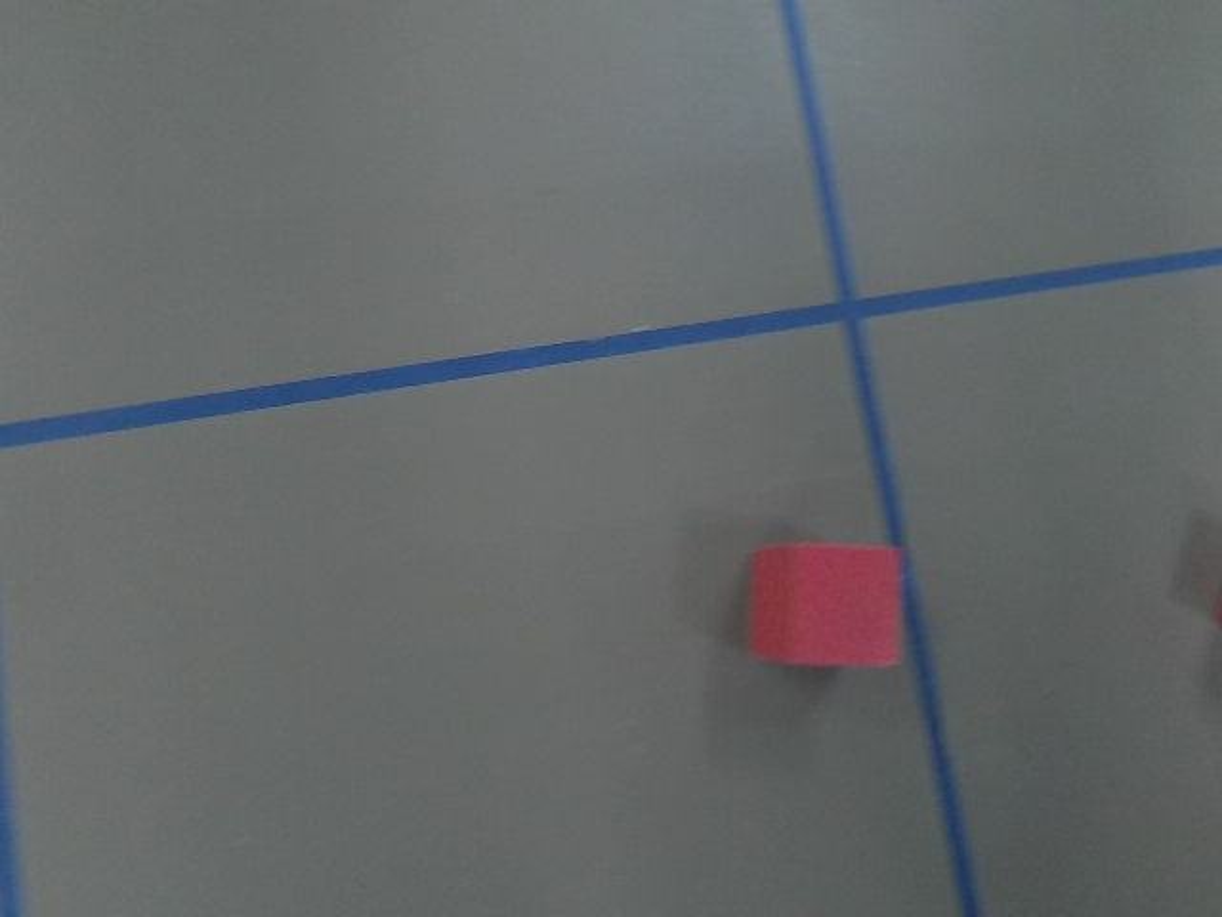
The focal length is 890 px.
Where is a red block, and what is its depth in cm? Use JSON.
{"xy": [825, 600], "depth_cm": 37.9}
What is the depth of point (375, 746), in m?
0.39
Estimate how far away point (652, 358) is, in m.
0.43
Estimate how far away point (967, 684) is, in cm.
44.4
